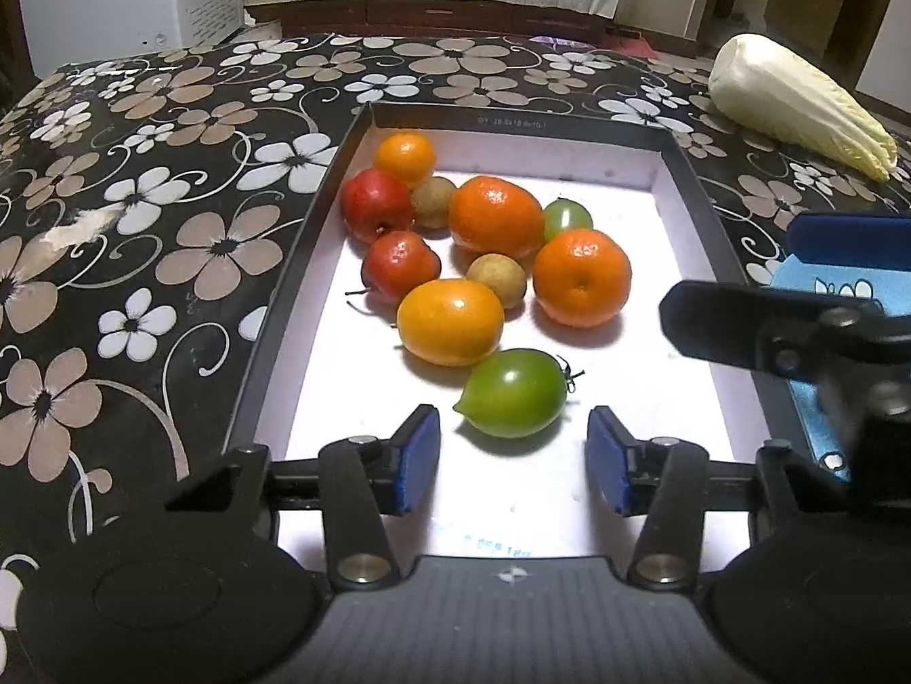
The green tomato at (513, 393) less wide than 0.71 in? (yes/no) No
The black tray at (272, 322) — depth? 6.0 in
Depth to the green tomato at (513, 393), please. 6.3 in
